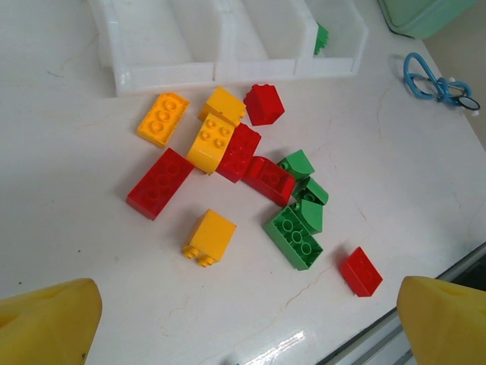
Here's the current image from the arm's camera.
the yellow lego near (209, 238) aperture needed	3 cm
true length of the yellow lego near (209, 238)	5 cm
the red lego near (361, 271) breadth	4 cm
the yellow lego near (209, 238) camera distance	27 cm
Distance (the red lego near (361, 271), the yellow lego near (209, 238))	19 cm
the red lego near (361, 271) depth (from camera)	34 cm
